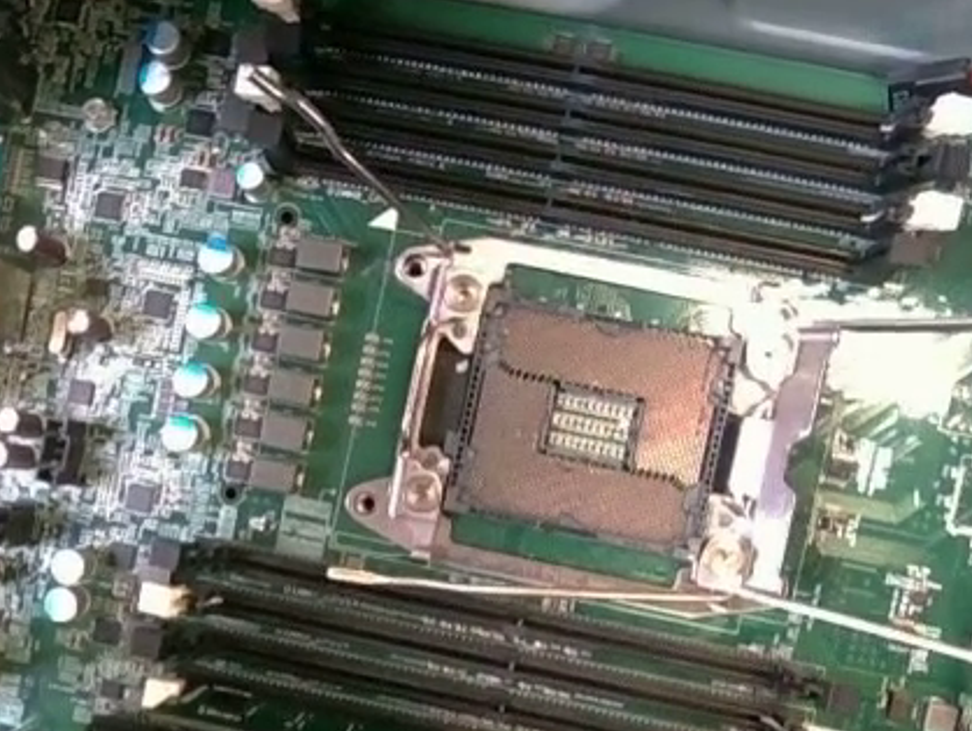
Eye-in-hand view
What's the grasp width for the bare processor socket? Round it.
=> 6cm wide.
